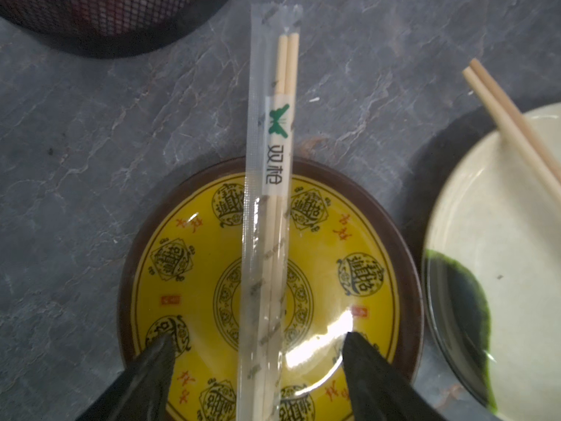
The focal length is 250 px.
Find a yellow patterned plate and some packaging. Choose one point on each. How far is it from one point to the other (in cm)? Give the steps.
Yellow patterned plate: at (351, 275), depth ≈ 13.3 cm
Packaging: at (268, 303), depth ≈ 11.6 cm
Difference in the image plane ≈ 4.6 cm
Depth difference = 13.3 − 11.6 = 1.7 cm
Total distance = √(difference in the image plane² + depth difference²) = √(4.6² + 1.7²) = 4.9 cm
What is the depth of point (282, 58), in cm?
11.3
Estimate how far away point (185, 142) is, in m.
0.14
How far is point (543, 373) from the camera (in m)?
0.13
